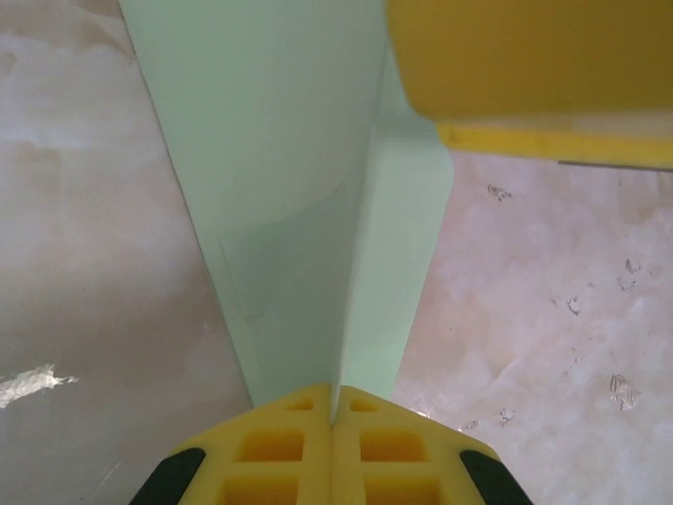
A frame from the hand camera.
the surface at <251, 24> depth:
126 mm
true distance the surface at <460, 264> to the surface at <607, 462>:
98 mm
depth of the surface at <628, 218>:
192 mm
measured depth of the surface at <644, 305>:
185 mm
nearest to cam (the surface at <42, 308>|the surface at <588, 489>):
the surface at <42, 308>
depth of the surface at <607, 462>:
157 mm
